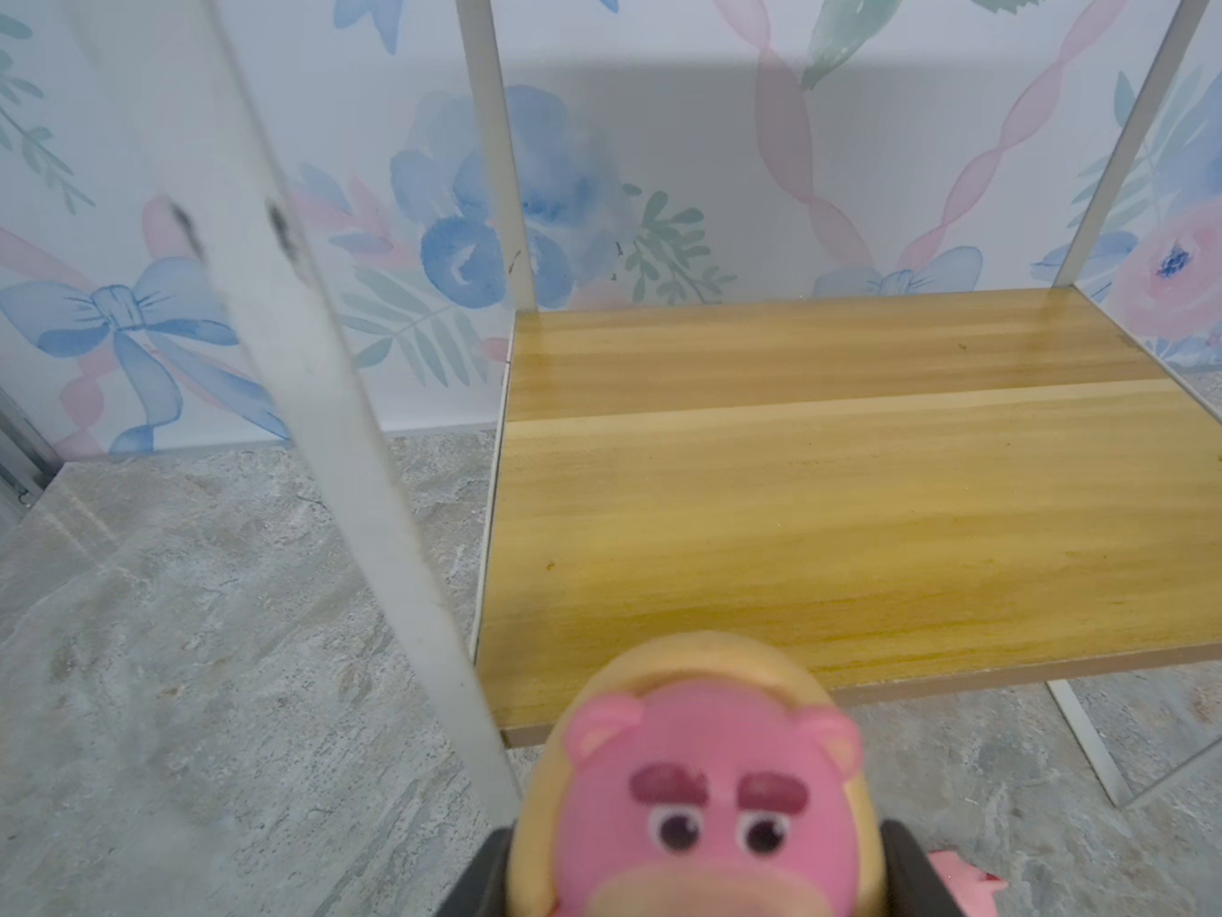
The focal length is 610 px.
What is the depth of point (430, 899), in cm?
27.1
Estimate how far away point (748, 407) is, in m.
0.246
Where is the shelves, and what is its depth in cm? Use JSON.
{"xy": [919, 517], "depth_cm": 21.0}
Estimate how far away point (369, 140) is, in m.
0.373
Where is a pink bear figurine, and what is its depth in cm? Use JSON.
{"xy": [702, 856], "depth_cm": 6.6}
